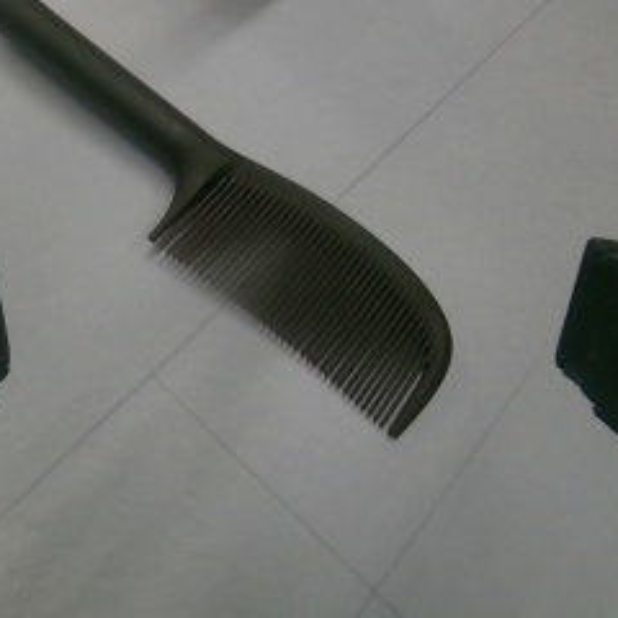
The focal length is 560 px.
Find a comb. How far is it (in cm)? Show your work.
Pixel: (256, 238)
Edges: (164, 250), (240, 156)
Span in the image = √((240 − 164)² + (250 − 156)²) = 121 px
True span ≈ 4.3 cm
Depth = focal length × true span ÷ span in the image = 560 × 4.3 ÷ 121 = 19.9 cm
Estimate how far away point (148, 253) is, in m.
0.191
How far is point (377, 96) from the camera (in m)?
0.229
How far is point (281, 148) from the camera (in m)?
0.214
